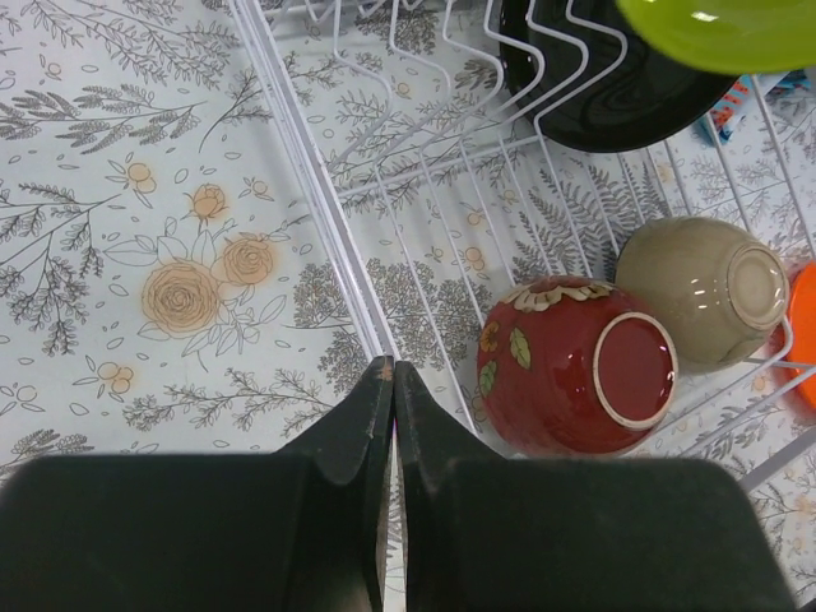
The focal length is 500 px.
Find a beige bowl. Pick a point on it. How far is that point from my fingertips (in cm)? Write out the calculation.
Where the fingertips would meet: at (393, 371), depth ≈ 14.9 cm
Beige bowl: at (712, 283), depth ≈ 29.2 cm
Forward = object depth - fingertip depth = 29.2 - 14.9 = 14.3 cm
Right of the fingertips ≈ 18.7 cm
Down from the fingertips ≈ -3.4 cm
Straight-line distance = √(forward² + right² + down²) = √(14.3² + 18.7² + (-3.4)²) = 23.8 cm
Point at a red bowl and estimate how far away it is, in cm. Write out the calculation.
Position in the image: (576, 362)
Opposite edges: (478, 365), (676, 365)
Apparent span = 676 - 478 = 198 px
True span ≈ 10.4 cm
Distance = focal length · true span / apparent span = 500 · 10.4 / 198 = 26.3 cm
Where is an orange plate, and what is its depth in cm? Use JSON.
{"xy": [803, 290], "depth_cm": 41.9}
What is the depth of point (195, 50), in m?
0.286
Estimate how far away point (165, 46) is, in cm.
28.1
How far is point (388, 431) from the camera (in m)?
0.091
